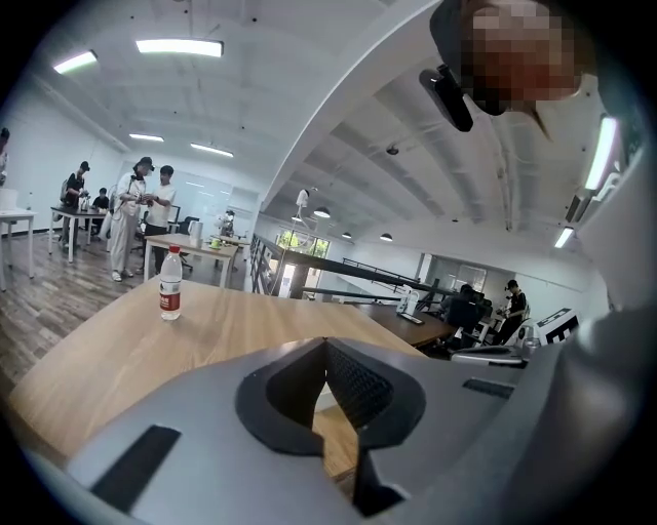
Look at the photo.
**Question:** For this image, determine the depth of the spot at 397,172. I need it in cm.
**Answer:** I'd estimate 346.6 centimetres.

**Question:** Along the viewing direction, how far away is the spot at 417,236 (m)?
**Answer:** Close to 5.292 metres.

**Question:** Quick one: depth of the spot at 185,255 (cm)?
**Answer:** It's 249.1 centimetres away.

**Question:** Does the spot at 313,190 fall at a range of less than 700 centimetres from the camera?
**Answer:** yes

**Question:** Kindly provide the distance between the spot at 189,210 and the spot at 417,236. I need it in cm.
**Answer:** It's about 758.2 centimetres.

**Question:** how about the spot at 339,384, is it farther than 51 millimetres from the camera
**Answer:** yes

